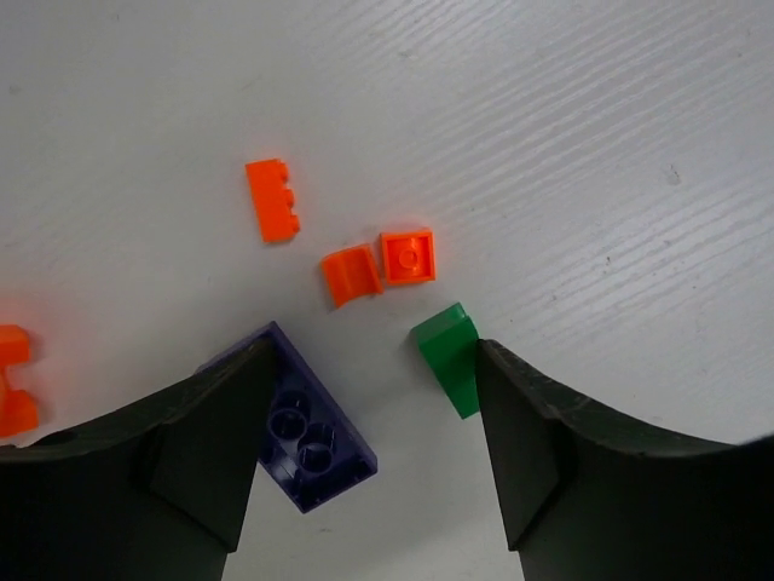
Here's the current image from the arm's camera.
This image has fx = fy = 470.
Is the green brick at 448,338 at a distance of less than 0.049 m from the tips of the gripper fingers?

Yep.

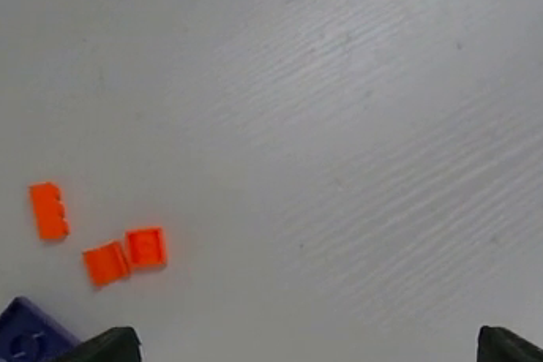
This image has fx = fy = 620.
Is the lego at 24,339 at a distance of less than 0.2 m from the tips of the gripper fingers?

Yep.

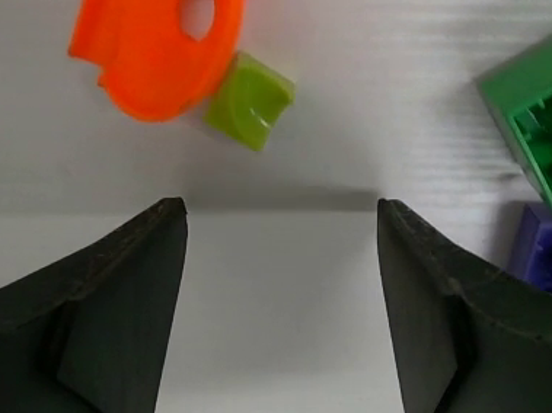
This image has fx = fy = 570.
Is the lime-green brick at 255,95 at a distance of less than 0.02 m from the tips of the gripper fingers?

Nope.

